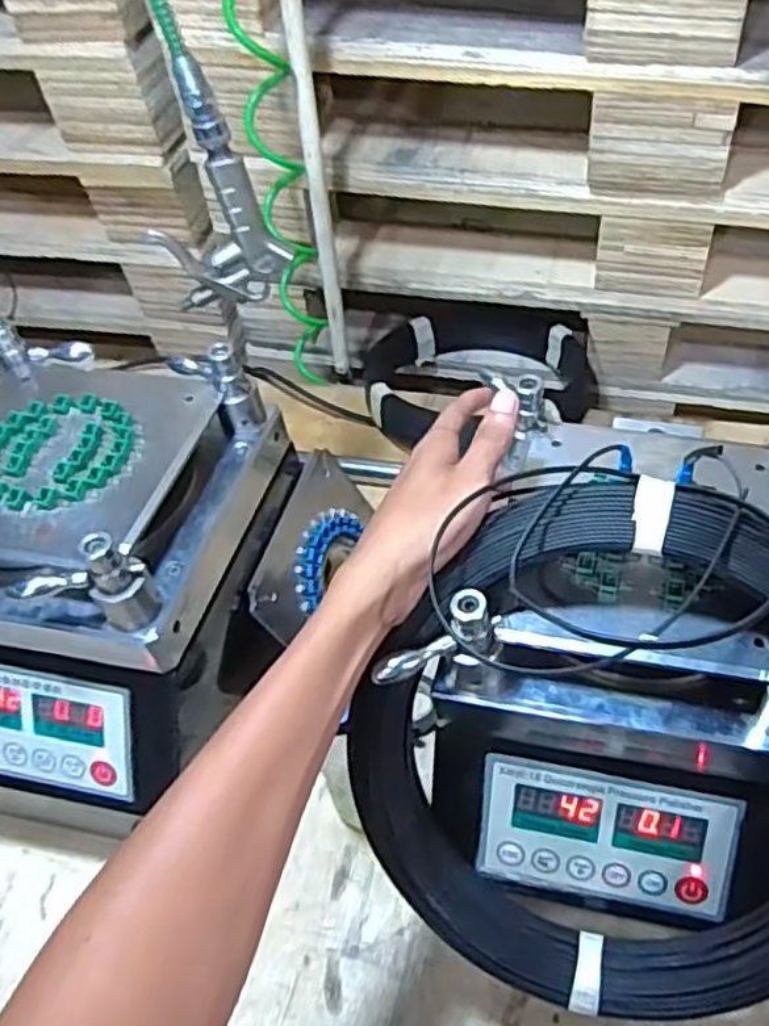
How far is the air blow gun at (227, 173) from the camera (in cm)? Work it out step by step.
Edge pixels: (171, 56), (281, 277)
Physical size ≈ 17.7 cm
Apparent size = √((281 − 171)² + (277 − 56)²) = 247 px
Focal length ≈ 820 px
Depth = focal length × physical size / apparent size = 820 × 17.7 / 247 = 58.8 cm
